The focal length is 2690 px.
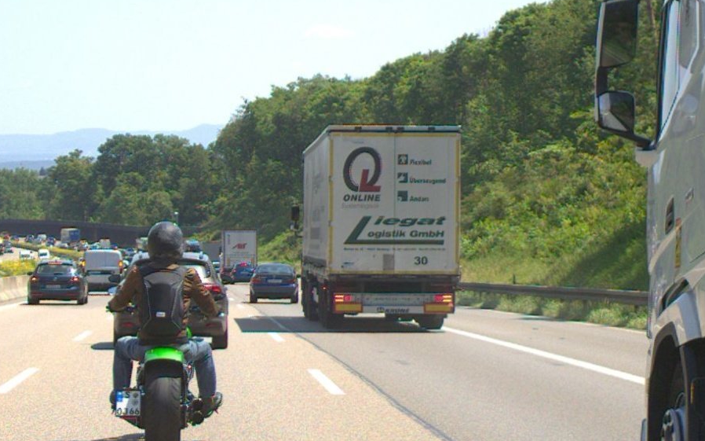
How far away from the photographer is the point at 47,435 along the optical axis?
2061 cm

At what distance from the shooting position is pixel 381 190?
51539 mm

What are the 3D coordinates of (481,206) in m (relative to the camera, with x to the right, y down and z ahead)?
(2.46, -0.27, 51.32)

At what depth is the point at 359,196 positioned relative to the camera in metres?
51.2

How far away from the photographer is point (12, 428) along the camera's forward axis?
70.4ft

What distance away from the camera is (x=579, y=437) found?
2142cm

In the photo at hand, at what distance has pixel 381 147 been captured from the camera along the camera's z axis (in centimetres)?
5156

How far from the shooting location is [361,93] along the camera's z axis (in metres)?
51.5

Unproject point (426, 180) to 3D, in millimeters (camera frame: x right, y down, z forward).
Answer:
(1414, -761, 51594)

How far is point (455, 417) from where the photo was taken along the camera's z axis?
2410cm

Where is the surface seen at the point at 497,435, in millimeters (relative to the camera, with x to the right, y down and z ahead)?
(1141, 1684, 21276)

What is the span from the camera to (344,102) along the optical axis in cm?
5153
